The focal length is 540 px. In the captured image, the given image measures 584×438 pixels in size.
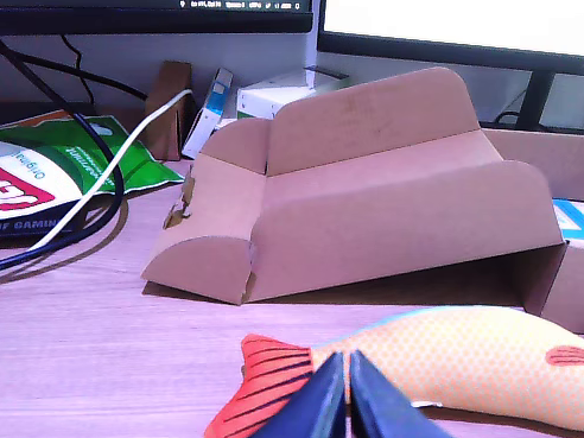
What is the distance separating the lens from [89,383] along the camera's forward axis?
28.6cm

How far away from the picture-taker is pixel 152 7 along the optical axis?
1.452ft

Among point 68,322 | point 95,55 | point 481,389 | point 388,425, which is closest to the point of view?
point 388,425

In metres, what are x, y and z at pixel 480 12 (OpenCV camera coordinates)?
(0.175, -0.192, 0.503)

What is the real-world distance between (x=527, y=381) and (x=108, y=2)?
388mm

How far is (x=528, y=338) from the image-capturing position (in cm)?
25.9

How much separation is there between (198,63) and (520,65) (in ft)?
1.13

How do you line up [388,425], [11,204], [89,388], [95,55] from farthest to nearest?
[95,55]
[11,204]
[89,388]
[388,425]

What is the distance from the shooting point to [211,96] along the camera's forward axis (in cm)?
54.5

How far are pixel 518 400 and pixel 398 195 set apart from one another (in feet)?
0.41

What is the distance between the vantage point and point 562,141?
0.48m

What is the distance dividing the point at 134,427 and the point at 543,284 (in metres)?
0.26

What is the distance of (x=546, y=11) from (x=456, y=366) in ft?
1.30

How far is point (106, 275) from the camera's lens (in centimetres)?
36.7

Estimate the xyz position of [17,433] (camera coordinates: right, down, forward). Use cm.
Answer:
(-12.8, 10.1, 25.7)

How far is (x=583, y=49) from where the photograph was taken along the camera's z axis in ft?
1.69

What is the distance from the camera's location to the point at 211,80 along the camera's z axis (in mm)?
636

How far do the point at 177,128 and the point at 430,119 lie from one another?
236 millimetres

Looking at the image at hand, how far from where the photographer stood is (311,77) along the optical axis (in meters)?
0.58

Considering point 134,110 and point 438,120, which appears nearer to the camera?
point 438,120

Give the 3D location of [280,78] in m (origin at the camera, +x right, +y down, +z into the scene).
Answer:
(-0.011, -0.146, 0.577)

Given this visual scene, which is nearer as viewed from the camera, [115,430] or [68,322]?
[115,430]

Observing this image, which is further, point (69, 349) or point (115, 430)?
point (69, 349)
